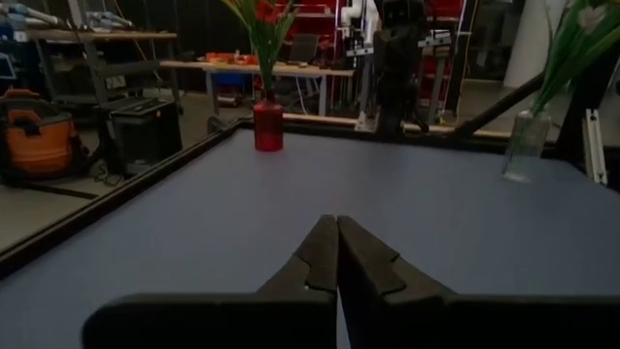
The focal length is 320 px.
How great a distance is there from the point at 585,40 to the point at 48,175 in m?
2.994

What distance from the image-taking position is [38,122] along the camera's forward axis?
222.2 centimetres

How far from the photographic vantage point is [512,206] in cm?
46.1

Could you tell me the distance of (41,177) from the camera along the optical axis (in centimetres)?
230.8

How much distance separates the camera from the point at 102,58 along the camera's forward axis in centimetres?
333.7

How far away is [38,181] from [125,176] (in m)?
0.607

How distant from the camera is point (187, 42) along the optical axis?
3.972 meters

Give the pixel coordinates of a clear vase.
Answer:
[521, 146]

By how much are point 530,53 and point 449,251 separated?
17.869ft

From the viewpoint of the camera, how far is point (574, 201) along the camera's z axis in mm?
479

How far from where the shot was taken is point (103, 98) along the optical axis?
10.281 feet

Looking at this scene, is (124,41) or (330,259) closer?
(330,259)

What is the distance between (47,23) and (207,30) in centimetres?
157.3

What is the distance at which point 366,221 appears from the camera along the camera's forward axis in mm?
417

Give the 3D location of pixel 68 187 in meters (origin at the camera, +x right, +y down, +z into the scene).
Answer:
(-1.745, 0.092, 2.264)

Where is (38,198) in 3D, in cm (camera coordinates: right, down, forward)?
(-182.9, 16.4, 210.9)

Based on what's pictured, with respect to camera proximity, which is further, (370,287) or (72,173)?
(72,173)

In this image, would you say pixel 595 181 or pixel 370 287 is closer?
pixel 370 287
